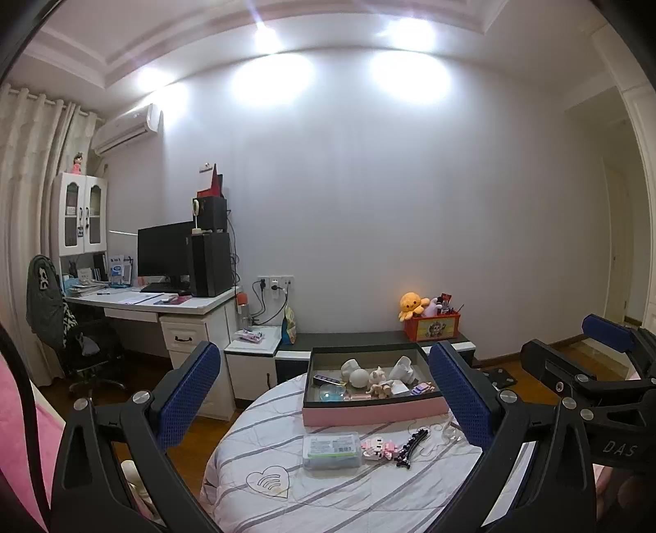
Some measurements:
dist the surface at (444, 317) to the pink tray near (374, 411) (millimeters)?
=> 1160 mm
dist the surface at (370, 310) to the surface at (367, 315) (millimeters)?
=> 43 mm
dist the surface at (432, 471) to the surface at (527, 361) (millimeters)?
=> 292 mm
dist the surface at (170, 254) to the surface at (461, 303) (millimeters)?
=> 1996 mm
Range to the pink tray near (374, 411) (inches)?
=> 15.0 in
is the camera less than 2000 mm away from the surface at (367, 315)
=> Yes
